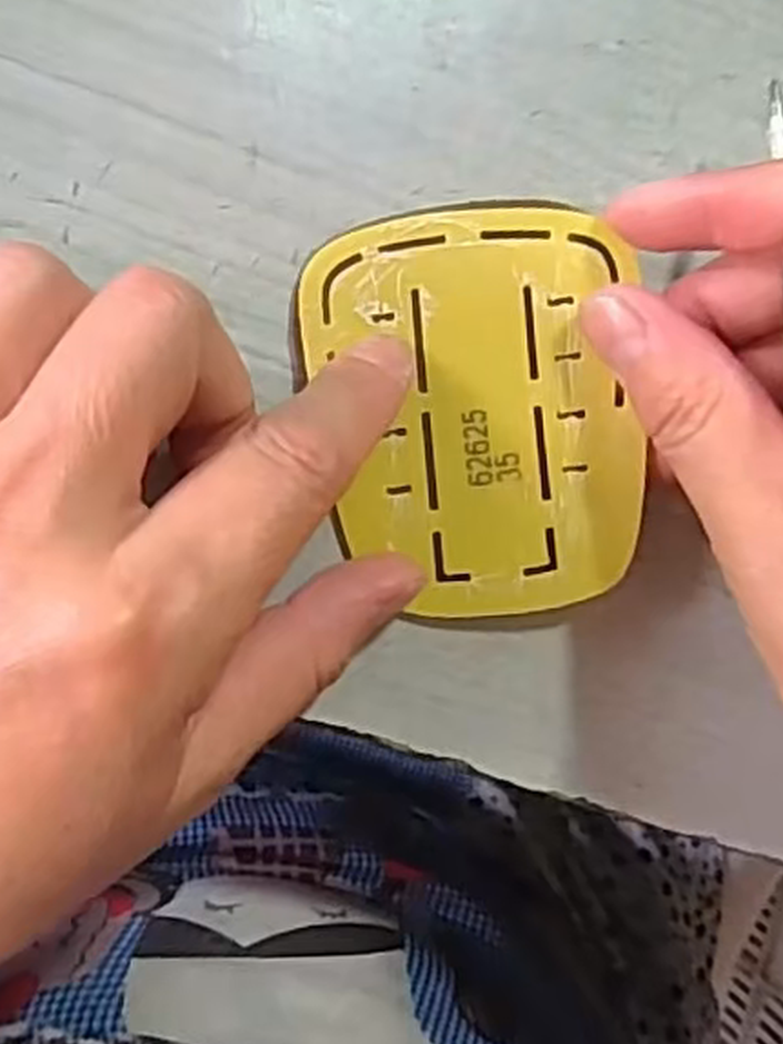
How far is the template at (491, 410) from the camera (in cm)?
21.3
